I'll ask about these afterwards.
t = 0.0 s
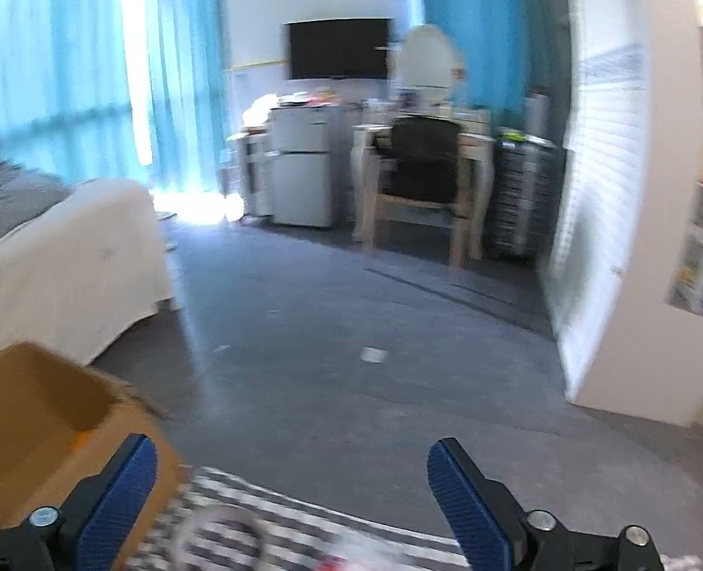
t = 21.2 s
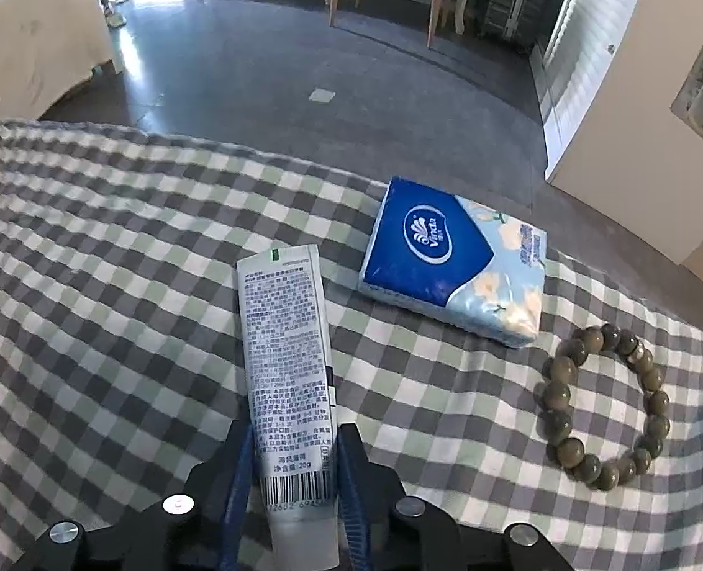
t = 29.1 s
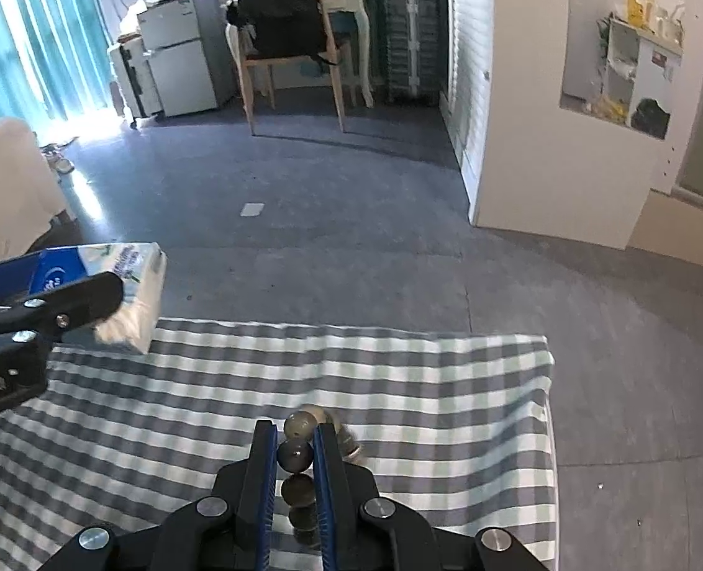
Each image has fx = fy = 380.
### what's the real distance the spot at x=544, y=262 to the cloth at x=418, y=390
Best guess: 1.03 meters.

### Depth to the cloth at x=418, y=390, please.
About 0.21 meters from the camera.

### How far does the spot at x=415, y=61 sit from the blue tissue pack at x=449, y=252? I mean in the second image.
Around 1.51 meters.

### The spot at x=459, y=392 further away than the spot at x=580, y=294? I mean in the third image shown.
no

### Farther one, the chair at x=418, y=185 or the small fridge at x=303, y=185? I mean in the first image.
The small fridge, by depth.

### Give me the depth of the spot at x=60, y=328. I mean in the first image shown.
Roughly 0.96 meters from the viewpoint.

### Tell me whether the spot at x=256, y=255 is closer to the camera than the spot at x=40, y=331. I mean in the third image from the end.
no

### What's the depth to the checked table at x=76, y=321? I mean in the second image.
I'd say 0.13 meters.

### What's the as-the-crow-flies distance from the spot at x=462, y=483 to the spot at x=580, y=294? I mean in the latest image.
They're about 1.02 meters apart.

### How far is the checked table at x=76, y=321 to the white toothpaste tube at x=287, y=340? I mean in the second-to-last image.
Just about 0.10 meters.

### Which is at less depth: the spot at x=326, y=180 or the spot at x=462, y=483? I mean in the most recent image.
The spot at x=462, y=483 sits closer.

